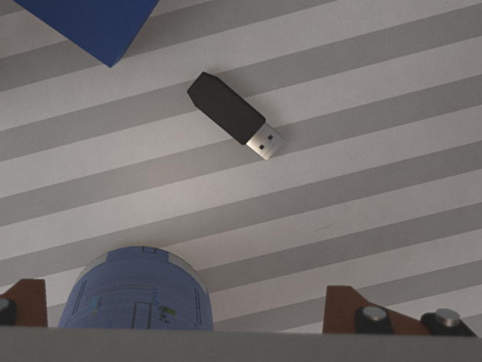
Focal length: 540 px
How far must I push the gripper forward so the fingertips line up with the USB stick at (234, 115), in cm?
Something like 9.9 cm.
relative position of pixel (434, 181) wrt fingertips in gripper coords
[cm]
Go 10.8 cm right, 0.5 cm up and 11.0 cm forward.
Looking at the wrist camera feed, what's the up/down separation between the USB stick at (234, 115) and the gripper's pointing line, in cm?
A correction of 3.5 cm up.
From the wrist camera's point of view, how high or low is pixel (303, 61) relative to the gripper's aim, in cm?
5.6 cm up in the tool frame.
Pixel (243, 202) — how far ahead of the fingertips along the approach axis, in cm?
10.8 cm ahead.
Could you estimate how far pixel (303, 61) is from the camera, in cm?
22.0 cm, roughly.
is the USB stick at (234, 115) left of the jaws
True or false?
false
